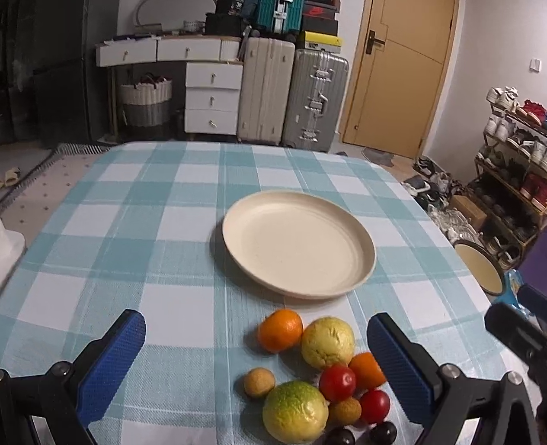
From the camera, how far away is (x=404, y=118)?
2.24 meters

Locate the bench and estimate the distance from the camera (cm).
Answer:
[159, 224], 35.0 cm

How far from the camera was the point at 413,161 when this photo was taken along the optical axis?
2.47 metres

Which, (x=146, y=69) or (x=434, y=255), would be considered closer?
(x=434, y=255)

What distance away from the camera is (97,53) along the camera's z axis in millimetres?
1176

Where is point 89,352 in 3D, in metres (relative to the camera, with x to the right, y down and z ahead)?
(-0.058, 0.041, 0.062)

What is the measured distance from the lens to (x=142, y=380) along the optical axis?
0.592 ft

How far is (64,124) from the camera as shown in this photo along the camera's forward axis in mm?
1420

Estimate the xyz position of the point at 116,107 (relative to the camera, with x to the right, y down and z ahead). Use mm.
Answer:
(-1061, -811, 1478)

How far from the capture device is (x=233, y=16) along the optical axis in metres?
1.29

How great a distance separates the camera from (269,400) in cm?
16.1

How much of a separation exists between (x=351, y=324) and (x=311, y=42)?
176.8cm

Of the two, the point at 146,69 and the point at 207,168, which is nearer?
the point at 207,168

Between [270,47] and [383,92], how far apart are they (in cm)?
125.1

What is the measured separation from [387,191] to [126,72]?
1.78 m

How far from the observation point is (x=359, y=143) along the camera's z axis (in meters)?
2.41

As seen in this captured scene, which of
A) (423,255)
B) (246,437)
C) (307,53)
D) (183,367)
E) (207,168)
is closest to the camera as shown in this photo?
(246,437)

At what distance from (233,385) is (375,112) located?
2538 mm
